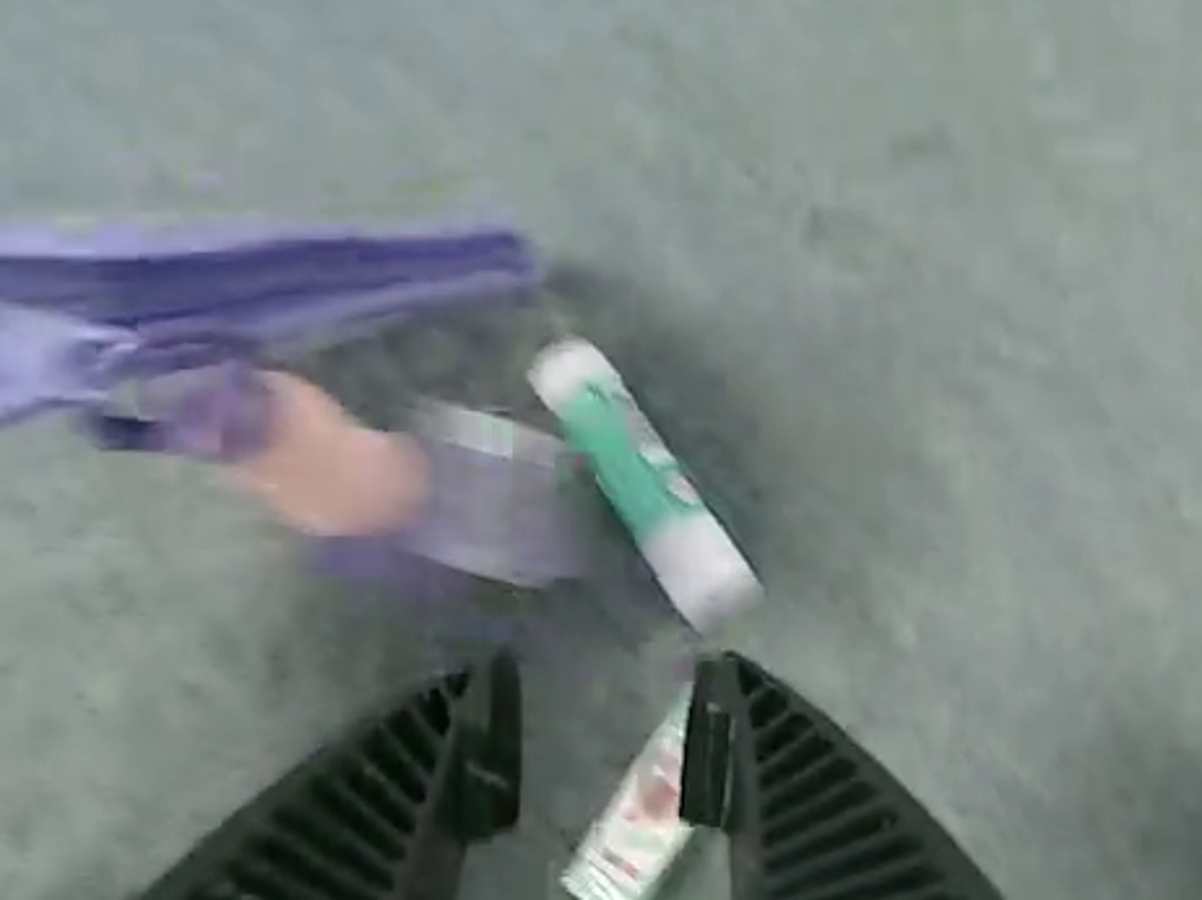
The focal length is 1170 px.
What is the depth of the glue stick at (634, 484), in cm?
30.3
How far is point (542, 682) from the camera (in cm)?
29.8
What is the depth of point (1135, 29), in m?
0.369
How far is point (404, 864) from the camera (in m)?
0.096
